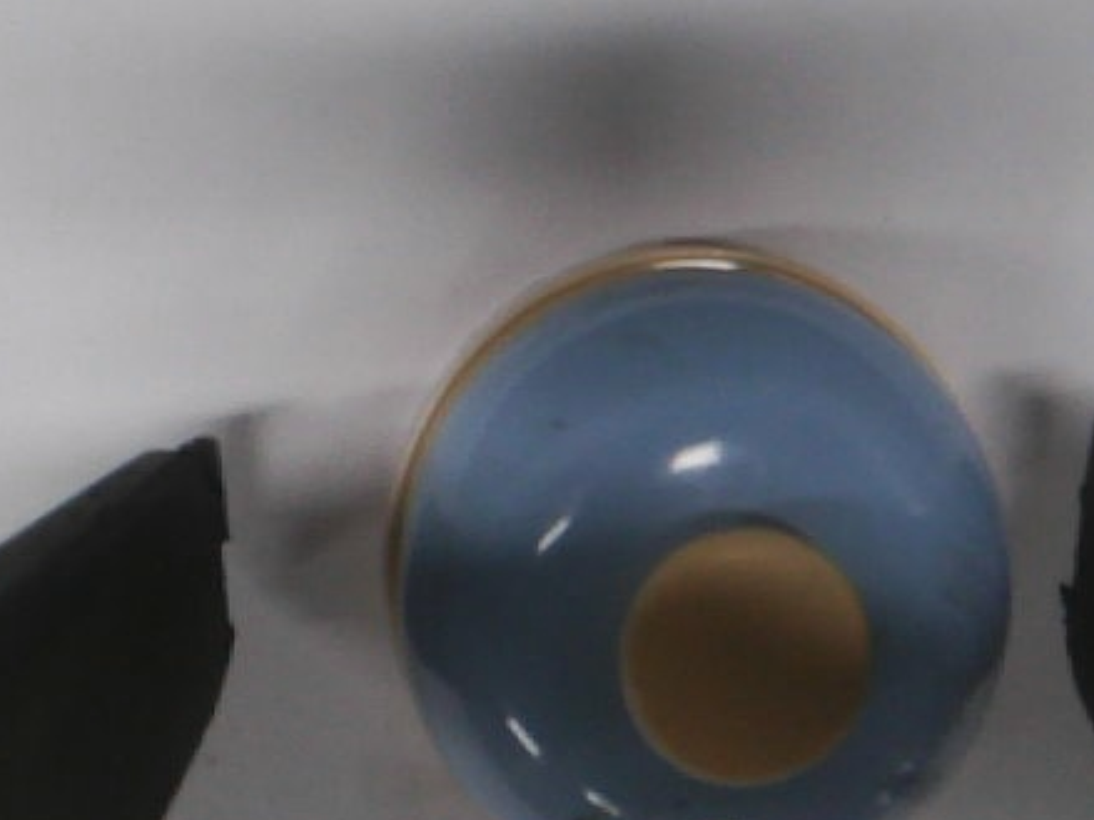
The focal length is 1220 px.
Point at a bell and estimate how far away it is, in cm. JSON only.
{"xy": [699, 572], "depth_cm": 9.9}
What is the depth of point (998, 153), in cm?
14.6
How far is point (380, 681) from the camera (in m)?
0.137
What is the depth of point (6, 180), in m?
0.135
